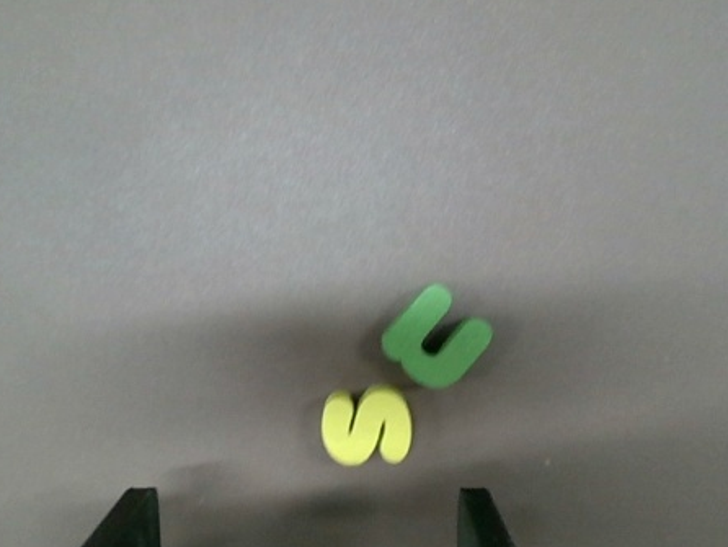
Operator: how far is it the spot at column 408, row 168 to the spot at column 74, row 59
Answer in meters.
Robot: 0.099m
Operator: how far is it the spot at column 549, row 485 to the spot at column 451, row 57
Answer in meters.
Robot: 0.125m
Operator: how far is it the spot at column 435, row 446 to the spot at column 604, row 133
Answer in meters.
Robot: 0.101m
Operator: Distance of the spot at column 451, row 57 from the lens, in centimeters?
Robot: 17.8cm
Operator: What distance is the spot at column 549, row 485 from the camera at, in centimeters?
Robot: 18.2cm
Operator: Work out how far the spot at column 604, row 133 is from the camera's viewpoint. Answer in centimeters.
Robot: 18.0cm
